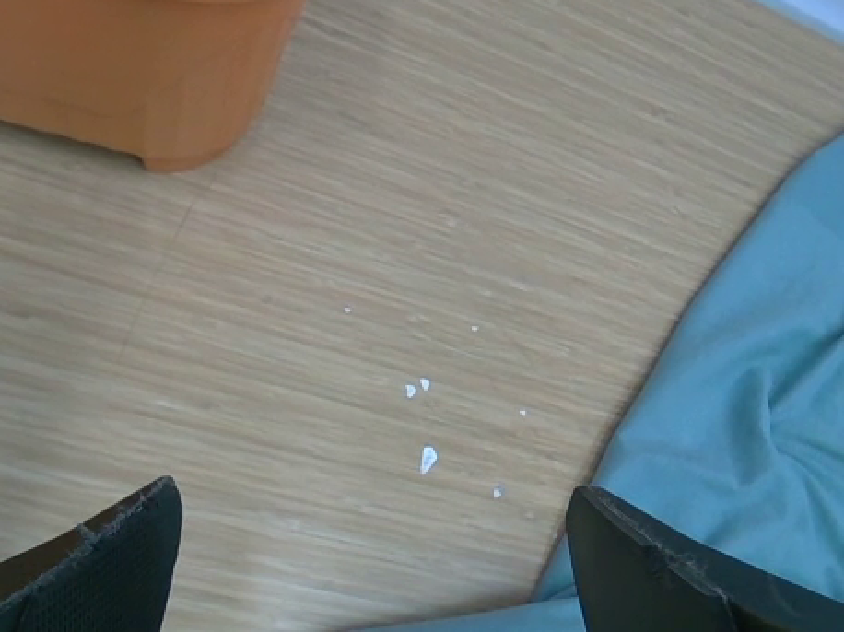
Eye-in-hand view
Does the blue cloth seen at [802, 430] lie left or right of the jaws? right
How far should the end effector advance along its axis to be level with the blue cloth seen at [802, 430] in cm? 21.7
